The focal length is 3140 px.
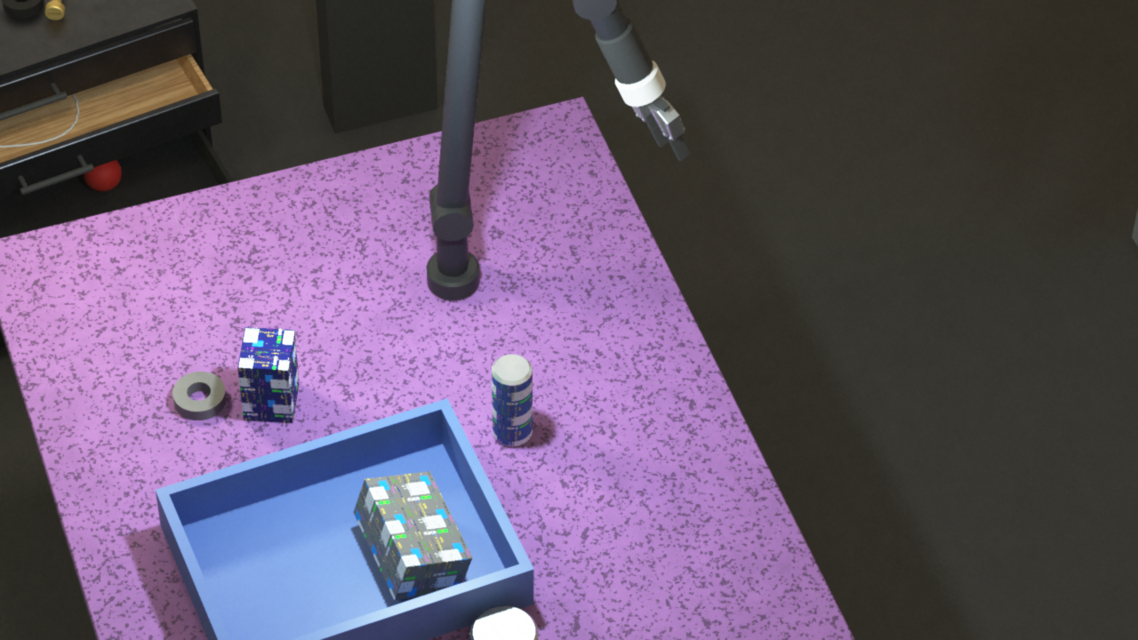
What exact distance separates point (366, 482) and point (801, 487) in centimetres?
109.4

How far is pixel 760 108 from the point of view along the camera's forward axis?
545.2 centimetres

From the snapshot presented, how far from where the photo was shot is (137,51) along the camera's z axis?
4.988 metres

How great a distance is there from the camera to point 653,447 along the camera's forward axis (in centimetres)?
416.1

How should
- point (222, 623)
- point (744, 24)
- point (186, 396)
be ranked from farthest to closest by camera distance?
point (744, 24) → point (186, 396) → point (222, 623)

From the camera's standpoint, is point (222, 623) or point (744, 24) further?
point (744, 24)

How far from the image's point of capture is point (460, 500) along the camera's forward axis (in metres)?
4.096

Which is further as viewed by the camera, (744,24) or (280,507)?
(744,24)

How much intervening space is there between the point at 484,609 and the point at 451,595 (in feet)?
0.220

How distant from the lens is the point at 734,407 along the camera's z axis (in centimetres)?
420.8

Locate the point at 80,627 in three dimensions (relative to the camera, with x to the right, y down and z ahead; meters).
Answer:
(-0.733, 0.461, 4.719)

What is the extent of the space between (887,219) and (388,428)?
1.452m

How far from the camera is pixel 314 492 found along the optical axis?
13.466 ft

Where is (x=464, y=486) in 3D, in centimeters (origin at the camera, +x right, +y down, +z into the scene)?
(-13.7, 21.8, 410.9)

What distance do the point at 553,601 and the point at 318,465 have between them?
36.1 centimetres

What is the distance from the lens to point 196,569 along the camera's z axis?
3.931 metres

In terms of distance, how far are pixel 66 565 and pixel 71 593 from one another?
0.054 meters

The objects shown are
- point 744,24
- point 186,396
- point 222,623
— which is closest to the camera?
point 222,623

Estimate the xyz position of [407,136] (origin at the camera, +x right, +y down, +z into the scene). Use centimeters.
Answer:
(-27.7, -31.5, 540.1)

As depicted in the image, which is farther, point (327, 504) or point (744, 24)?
point (744, 24)

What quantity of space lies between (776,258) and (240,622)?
1.545 meters

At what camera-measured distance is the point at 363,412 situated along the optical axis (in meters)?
4.198

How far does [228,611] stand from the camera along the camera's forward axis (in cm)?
397.8
